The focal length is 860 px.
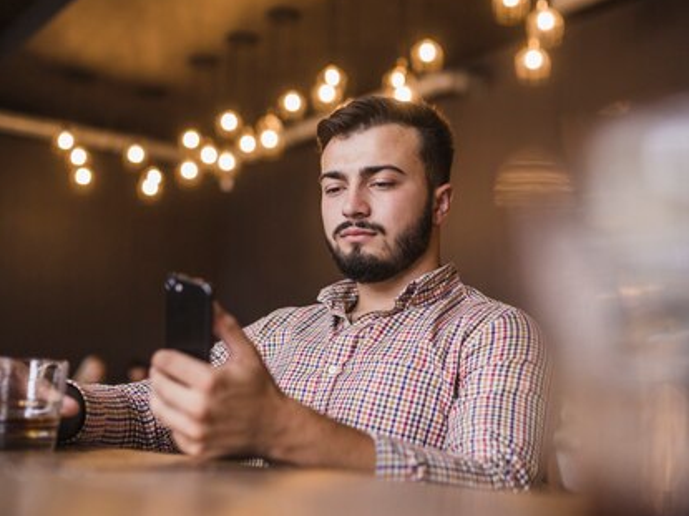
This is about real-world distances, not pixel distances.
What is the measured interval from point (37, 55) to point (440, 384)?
4.73 meters

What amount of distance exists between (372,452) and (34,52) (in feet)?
16.3

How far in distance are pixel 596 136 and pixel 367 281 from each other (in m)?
3.08

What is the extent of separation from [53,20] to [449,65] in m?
2.28

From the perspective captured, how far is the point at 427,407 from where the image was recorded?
137 centimetres

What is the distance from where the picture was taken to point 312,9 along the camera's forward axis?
4.60 meters

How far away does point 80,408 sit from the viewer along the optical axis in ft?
4.11

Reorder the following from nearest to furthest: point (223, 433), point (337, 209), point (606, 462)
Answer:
point (606, 462) → point (223, 433) → point (337, 209)

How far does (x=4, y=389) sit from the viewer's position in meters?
0.95

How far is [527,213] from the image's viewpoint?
471cm

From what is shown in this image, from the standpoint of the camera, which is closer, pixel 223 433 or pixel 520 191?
pixel 223 433

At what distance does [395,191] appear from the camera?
1601mm

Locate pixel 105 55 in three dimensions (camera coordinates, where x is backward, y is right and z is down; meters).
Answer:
(-5.37, -1.46, -1.23)

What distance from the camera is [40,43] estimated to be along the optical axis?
17.1ft

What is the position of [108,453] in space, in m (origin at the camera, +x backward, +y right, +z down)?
(-0.94, -0.25, 0.21)

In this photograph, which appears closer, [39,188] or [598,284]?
[598,284]

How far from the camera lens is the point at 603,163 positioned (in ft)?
14.1

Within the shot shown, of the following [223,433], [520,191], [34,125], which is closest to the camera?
[223,433]

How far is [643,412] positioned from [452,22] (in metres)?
4.26

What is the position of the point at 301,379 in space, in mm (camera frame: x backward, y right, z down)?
(-1556, -77, 218)

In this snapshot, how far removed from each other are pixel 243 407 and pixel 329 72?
289 centimetres

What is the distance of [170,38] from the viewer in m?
5.07

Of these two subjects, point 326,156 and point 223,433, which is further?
point 326,156
